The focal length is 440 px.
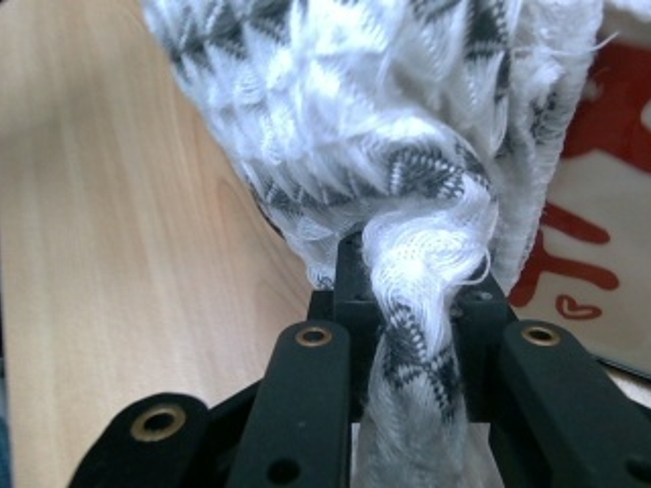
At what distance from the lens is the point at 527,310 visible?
0.420ft

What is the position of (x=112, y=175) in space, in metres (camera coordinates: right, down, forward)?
(-0.112, -0.036, 0.244)

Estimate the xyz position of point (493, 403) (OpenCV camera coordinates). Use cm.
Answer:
(2.9, 2.8, 7.4)

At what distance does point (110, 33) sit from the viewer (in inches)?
11.70

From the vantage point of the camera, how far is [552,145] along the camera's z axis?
2.79 inches

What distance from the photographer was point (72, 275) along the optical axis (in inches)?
8.87

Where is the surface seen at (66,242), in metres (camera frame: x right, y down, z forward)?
(-0.131, -0.001, 0.235)

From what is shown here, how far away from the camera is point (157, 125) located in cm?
24.9

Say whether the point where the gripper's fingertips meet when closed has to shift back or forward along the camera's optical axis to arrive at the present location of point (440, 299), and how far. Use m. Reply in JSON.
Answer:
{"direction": "back", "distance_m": 0.039}

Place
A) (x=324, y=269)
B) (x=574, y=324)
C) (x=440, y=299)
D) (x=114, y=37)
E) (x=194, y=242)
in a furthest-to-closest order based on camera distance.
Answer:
(x=114, y=37)
(x=194, y=242)
(x=574, y=324)
(x=324, y=269)
(x=440, y=299)

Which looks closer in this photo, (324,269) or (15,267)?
(324,269)

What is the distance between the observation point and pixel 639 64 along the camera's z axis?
0.069 m

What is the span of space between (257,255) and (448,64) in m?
0.142

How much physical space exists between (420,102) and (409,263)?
0.027 m

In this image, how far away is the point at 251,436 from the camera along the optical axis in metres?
0.052

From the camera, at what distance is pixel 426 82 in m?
0.068

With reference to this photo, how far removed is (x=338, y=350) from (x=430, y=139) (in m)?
0.037

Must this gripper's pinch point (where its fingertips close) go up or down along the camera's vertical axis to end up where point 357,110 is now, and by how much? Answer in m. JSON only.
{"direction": "up", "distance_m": 0.028}

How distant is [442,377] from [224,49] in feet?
0.218

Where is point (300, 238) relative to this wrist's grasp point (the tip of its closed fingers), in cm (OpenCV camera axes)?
(-2.4, -0.8, -1.4)

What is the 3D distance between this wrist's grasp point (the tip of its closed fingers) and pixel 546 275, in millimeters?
43

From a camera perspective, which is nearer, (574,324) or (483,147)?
(483,147)

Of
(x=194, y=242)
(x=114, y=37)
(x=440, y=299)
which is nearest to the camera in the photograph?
(x=440, y=299)

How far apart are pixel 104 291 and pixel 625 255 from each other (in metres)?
0.209

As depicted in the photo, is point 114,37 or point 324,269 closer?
point 324,269

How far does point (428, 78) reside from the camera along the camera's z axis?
0.222ft
